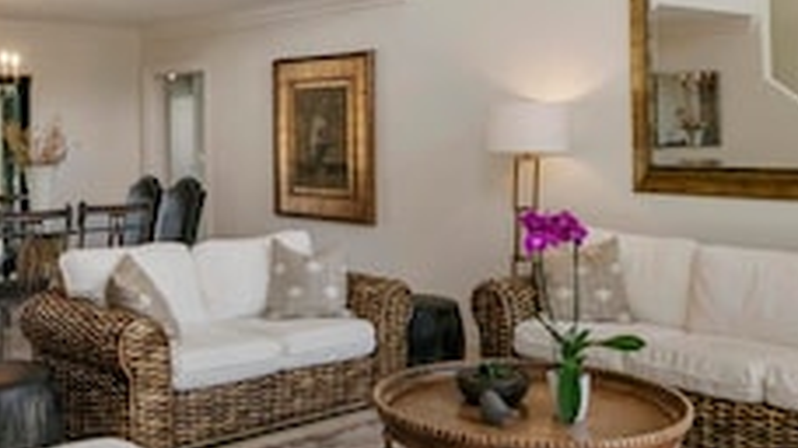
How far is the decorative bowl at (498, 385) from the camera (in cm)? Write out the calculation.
Edge pixels: (454, 381), (530, 384)
Actual span ≈ 25.4 cm
Apparent span = √((530 - 454)² + (384 - 381)²) = 76 px
Focal length ≈ 1000 px
Distance = focal length × actual span / apparent span = 1000 × 25.4 / 76 = 334.2 cm
